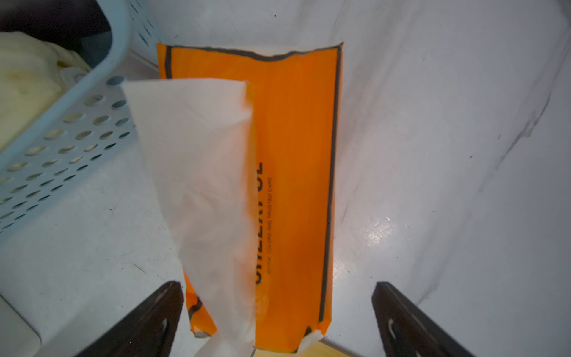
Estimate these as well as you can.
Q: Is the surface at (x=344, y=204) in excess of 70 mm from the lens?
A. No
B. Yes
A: B
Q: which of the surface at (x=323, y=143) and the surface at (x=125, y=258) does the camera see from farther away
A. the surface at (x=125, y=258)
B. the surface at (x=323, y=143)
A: A
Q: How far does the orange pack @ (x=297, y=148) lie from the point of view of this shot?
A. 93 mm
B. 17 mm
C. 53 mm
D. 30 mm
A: A
